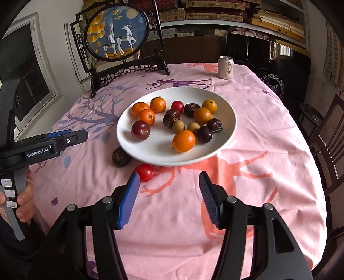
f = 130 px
Q1. Check whether the cherry tomato near (144, 173) lies at a greater depth than the round deer-painted screen near (117, 35).
A1. no

Q2. I'd like the distance from the camera to the drink can near (225, 67). Give it in mm. Leave out the unit.
A2. 420

Q3. Depth-wise, which is further back, the point at (227, 191) or the point at (89, 44)?
A3. point at (89, 44)

Q4. If I'm looking through this camera, how far away is the point at (258, 64)? Give it in mm. Leave out the unit.
A4. 1867

Q5. Find which of the point at (242, 139) and the point at (163, 106) lies farther from the camera.
A5. point at (163, 106)

